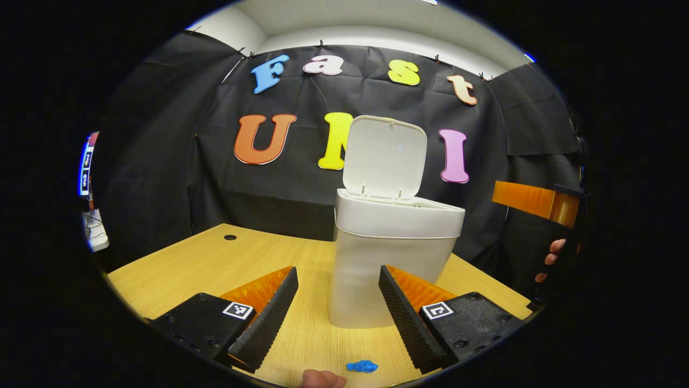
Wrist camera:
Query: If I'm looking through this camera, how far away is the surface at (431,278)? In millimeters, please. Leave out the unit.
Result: 204
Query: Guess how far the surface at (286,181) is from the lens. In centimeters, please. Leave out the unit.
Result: 69.7
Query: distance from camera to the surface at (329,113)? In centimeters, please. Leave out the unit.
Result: 68.4
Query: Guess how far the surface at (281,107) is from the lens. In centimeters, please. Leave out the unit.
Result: 67.2
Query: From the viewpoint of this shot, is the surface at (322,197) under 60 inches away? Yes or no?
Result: Yes
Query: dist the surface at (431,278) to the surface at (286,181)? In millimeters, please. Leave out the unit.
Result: 651
